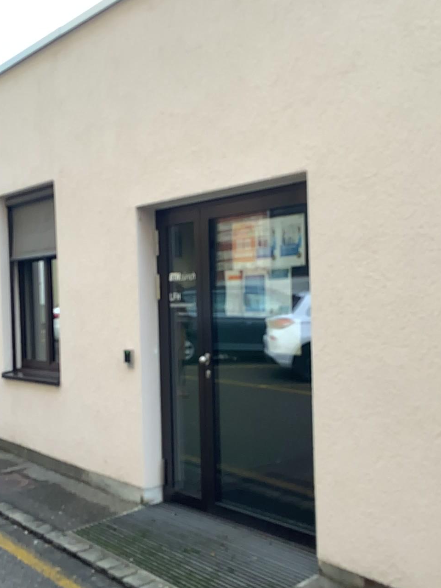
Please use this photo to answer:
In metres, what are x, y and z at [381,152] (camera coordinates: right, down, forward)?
(0.78, -0.69, 3.53)

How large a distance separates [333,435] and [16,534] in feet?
7.62

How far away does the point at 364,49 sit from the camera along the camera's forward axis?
3.59 metres

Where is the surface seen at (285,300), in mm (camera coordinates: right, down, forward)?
(388, 41, 4344)

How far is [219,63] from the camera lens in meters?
4.45

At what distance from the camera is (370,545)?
11.8 ft

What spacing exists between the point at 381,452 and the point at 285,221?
1.51 m

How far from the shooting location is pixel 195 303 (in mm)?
4961

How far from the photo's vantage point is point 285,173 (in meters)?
4.04

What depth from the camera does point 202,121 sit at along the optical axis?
4583 mm

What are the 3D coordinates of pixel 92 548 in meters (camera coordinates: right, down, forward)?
(-0.80, 1.58, 4.46)

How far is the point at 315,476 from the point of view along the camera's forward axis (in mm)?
3898

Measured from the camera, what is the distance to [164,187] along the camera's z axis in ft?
16.1

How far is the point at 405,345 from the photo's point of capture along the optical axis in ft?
11.3

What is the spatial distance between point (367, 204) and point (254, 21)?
1.38 metres

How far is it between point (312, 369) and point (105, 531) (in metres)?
1.94
